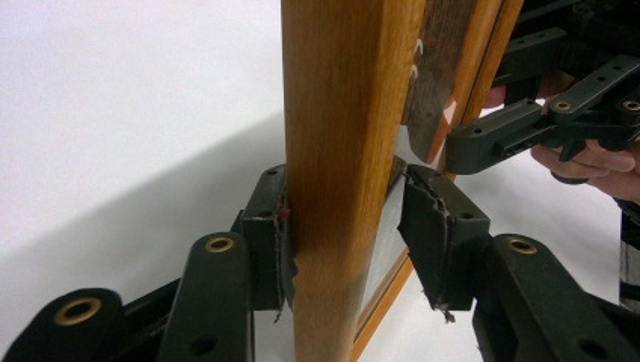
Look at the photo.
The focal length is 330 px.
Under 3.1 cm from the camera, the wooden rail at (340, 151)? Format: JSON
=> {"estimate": false}
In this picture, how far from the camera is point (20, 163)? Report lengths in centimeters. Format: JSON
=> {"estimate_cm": 17.0}
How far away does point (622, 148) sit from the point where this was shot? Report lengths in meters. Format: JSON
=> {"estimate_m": 0.153}
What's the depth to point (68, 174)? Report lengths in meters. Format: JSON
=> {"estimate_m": 0.175}
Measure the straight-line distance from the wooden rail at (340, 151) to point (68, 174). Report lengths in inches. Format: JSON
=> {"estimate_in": 6.9}
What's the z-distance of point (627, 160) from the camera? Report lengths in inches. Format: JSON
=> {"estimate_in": 7.2}
